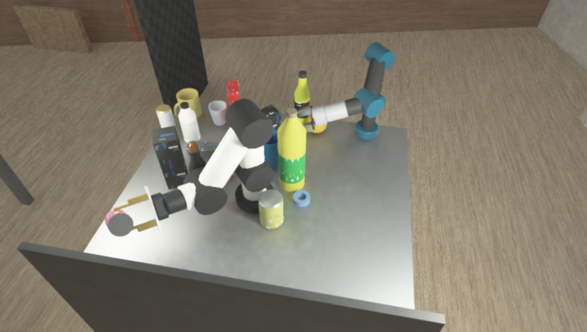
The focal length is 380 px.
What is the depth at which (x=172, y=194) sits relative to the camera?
3.554 ft

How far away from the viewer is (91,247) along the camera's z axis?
115.3 cm

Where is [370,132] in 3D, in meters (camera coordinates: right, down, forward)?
(0.298, -0.129, 1.479)

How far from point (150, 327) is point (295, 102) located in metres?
0.92

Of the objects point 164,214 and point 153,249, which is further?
point 153,249

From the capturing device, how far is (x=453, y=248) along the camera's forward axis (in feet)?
6.69

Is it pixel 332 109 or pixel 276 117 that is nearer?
pixel 332 109

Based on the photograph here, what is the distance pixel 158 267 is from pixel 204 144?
625mm

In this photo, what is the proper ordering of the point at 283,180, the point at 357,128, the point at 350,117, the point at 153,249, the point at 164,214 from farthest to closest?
1. the point at 350,117
2. the point at 357,128
3. the point at 283,180
4. the point at 153,249
5. the point at 164,214

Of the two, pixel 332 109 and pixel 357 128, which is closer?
pixel 332 109

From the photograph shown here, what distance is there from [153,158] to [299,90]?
601 mm

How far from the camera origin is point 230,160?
106.8cm

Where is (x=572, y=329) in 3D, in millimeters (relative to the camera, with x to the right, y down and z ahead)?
(1269, 744, 1743)

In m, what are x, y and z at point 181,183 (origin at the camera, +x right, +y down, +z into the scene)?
(-0.385, 0.060, 1.313)

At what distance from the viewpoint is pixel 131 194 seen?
130.2cm

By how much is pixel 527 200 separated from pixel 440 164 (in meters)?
0.53

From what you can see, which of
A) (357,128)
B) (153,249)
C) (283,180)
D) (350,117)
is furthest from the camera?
(350,117)

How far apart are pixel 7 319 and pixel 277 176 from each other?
4.853 feet

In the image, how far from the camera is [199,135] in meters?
1.49

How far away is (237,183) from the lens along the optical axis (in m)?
1.34

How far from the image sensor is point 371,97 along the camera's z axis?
119.5 cm

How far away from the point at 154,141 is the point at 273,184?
0.42 meters

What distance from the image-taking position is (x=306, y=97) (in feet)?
4.80
